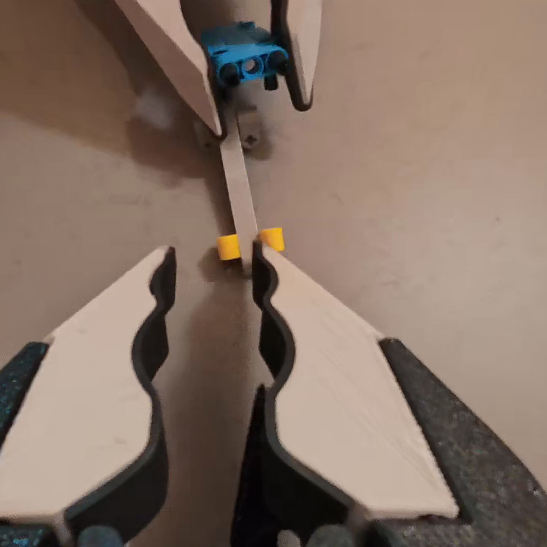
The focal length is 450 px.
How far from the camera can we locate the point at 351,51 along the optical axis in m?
0.204

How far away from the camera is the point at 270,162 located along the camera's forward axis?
0.184 m

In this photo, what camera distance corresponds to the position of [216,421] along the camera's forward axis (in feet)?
0.492

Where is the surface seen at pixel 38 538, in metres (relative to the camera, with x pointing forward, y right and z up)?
(0.054, -0.032, -0.035)

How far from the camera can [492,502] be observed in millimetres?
67

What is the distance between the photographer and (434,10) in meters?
0.214

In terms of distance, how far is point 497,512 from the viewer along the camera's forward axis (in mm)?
65

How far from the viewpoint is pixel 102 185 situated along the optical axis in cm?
17.4

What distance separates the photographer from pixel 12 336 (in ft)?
0.498

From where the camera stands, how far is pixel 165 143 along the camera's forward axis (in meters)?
0.183
